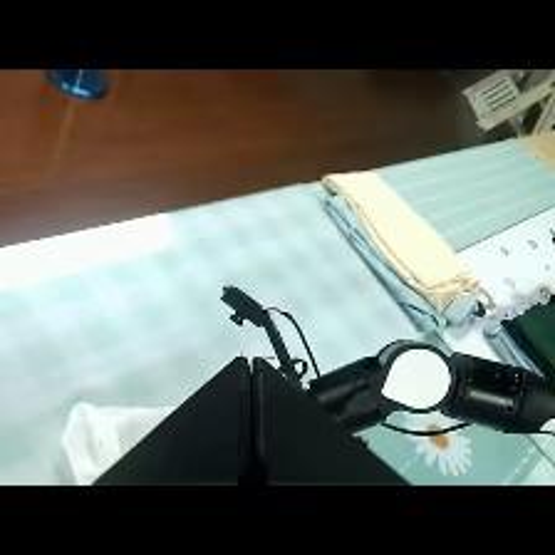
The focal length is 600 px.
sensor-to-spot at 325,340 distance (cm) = 90
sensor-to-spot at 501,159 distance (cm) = 173
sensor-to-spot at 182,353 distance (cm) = 75
